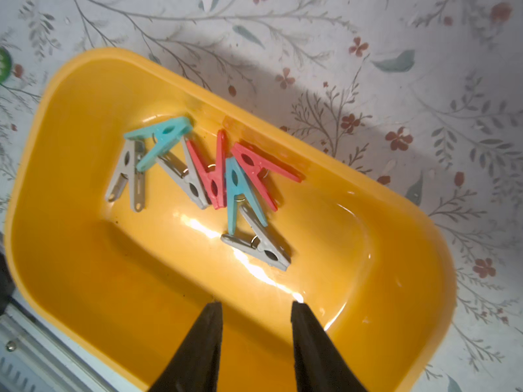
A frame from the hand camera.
Turning the picture a quarter turn counterclockwise, is the grey clothespin at (268,252) then below or above the blue clothespin at (167,131)?
above
A box must be placed so both the grey clothespin at (268,252) and the blue clothespin at (167,131) are to its right in the image. Which one should it sit just beside, the grey clothespin at (268,252) or the blue clothespin at (167,131)?
the blue clothespin
